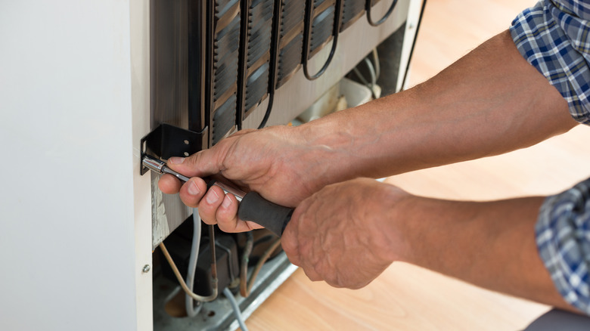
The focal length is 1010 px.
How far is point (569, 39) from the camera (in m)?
1.116
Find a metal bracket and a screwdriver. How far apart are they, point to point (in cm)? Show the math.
Metal bracket: pixel (172, 143), depth: about 106.3 cm
Screwdriver: pixel (246, 199), depth: about 109.3 cm
Difference in the image plane: about 9.8 cm
Depth difference = 109.3 - 106.3 = 3.0 cm
Total distance = sqrt(difference in the image plane^2 + depth difference^2) = sqrt(9.8^2 + 3.0^2) = 10.2 cm
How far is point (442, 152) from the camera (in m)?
1.176
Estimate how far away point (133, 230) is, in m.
1.072
